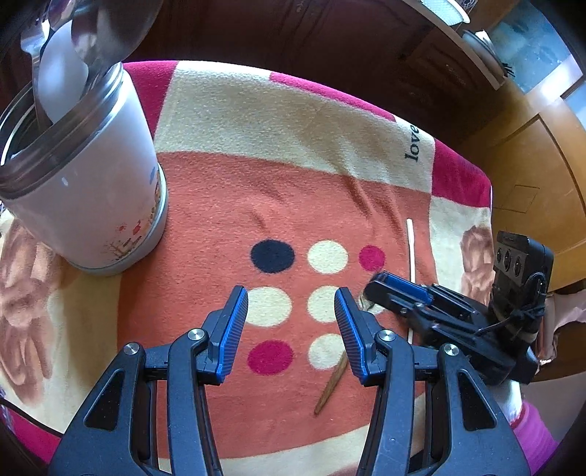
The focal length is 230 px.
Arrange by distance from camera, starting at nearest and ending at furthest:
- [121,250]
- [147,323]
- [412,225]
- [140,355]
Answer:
[140,355]
[121,250]
[147,323]
[412,225]

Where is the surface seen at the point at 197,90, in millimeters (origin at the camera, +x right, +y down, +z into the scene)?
(-86, -138, 163)

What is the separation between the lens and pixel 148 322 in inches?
5.23

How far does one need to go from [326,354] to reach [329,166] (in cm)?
18.1

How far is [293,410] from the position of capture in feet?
0.48

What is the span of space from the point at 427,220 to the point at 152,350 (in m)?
0.32

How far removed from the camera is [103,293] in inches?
4.90

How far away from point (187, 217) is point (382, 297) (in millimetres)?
172

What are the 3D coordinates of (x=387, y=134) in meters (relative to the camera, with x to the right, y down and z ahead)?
(0.117, -0.126, 0.232)

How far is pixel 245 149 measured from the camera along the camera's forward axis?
19.2 cm

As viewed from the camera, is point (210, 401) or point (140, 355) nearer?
point (140, 355)

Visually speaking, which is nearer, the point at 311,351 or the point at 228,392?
the point at 228,392

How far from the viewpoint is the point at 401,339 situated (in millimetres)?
76

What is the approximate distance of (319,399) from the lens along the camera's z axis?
155mm

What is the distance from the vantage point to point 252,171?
19.5 cm

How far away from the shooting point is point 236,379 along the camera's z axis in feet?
0.46

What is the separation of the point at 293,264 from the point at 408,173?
195mm

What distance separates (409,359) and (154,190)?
158mm

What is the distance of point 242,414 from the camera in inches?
5.19

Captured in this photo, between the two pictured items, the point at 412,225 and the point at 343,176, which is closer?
the point at 343,176

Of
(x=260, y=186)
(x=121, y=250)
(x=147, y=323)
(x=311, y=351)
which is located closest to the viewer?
(x=121, y=250)

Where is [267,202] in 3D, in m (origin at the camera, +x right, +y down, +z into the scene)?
(-0.020, -0.033, 0.196)

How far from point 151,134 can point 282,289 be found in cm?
18.2
